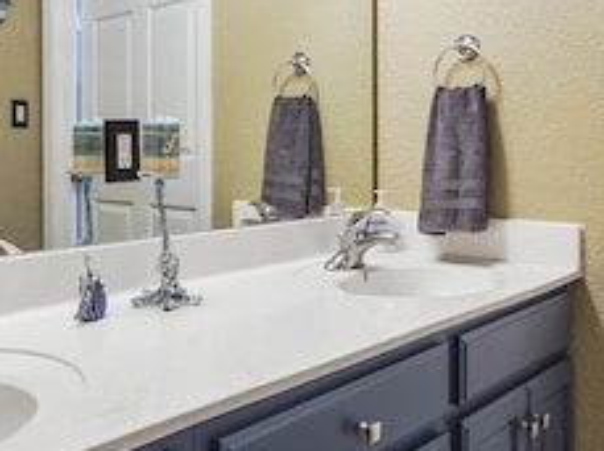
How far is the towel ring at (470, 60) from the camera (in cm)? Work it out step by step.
Edges: (431, 72), (498, 72)
Actual span: about 16.6 cm
Span in pixels = 498 - 431 = 67 px
Focal length: about 740 px
Depth = focal length * actual span / span in pixels = 740 * 16.6 / 67 = 183.3 cm
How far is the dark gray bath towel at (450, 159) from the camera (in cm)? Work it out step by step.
Edges: (458, 85), (453, 233)
Actual span: about 36.0 cm
Span in pixels = sqrt((458 - 453)^2 + (233 - 85)^2) = 148 px
Depth = focal length * actual span / span in pixels = 740 * 36.0 / 148 = 180.0 cm
